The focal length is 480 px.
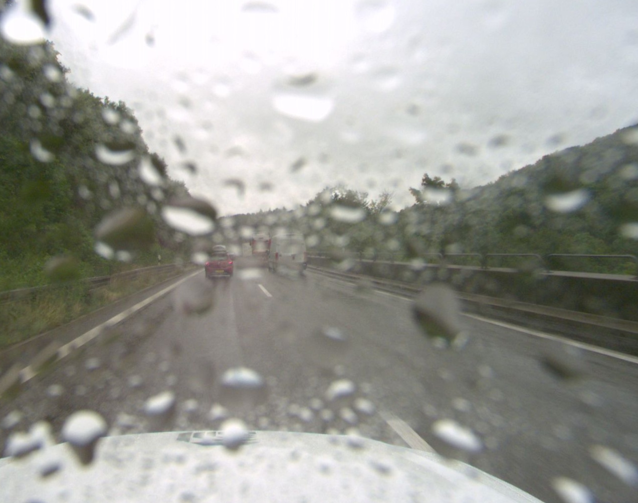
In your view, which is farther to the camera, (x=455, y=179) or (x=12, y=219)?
(x=455, y=179)

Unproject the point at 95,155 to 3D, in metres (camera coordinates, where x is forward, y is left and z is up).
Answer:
(36.32, 18.23, 7.79)

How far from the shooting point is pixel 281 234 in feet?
98.9

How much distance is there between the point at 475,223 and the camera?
38.9 metres

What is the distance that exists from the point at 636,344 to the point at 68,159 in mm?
36720

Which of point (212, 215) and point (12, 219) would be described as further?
point (212, 215)

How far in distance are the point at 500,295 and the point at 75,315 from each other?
1045 cm

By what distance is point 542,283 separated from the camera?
11.9m

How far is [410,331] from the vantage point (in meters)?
9.32

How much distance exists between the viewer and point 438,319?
1078 cm

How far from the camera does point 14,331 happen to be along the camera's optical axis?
7158mm

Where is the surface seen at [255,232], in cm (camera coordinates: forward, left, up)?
(6178, 863, 241)

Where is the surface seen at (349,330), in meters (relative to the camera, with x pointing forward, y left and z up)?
(9.32, -0.45, -1.45)

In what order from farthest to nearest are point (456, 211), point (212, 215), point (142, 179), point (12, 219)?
point (212, 215)
point (142, 179)
point (456, 211)
point (12, 219)

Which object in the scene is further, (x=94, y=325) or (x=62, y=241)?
(x=62, y=241)

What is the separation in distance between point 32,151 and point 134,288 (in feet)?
43.5

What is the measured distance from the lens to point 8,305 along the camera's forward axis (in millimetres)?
7066

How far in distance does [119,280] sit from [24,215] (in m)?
4.13

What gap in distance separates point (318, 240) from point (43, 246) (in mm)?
37848

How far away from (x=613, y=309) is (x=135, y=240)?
116ft

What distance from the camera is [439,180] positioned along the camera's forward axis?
40241 millimetres

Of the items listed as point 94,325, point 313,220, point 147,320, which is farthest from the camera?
point 313,220

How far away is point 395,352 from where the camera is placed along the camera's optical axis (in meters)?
7.47
